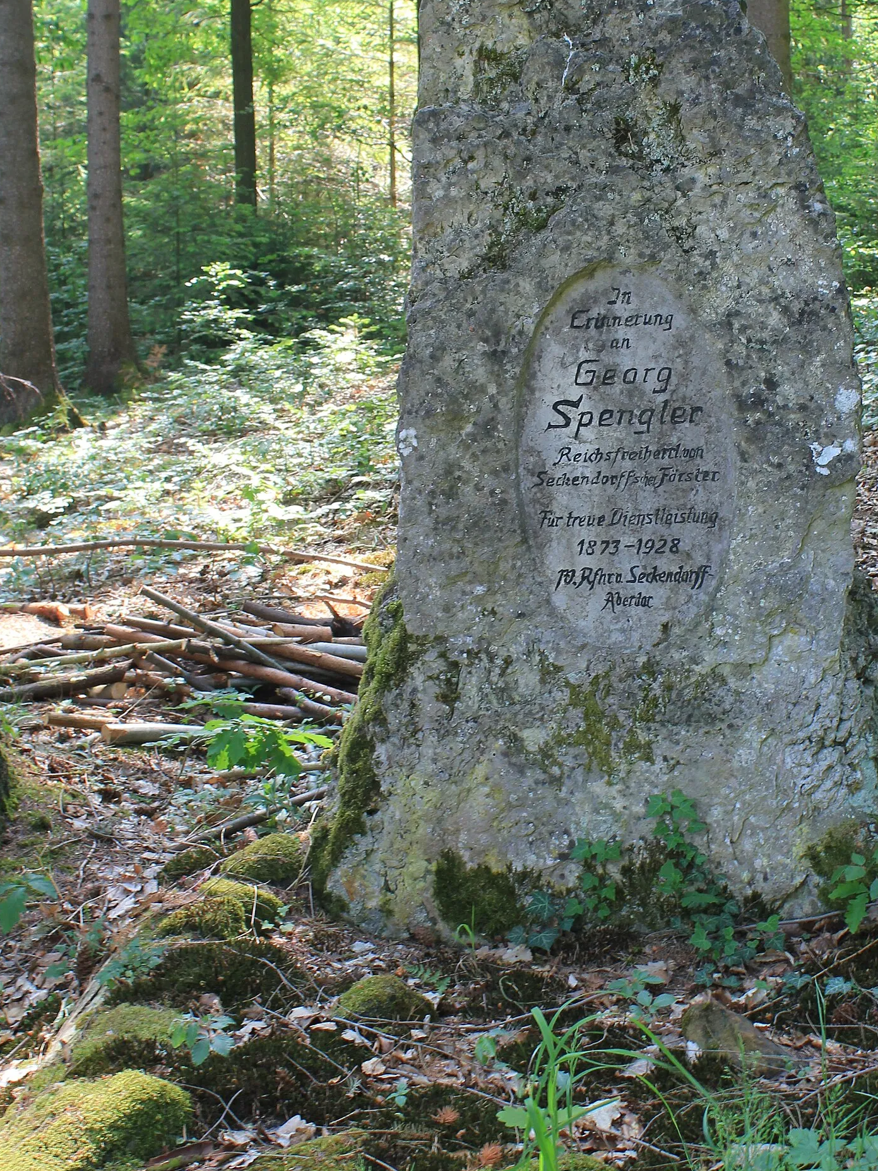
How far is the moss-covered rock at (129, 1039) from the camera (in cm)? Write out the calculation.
Opposite edges: (68, 1073), (176, 1011)
Actual size ≈ 31.5 cm
Size in pixels = √((176 − 68)² + (1073 − 1011)²) = 125 px
Focal length ≈ 1230 px
Distance from the camera = focal length × actual size ÷ size in pixels = 1230 × 31.5 ÷ 125 = 310.0 cm
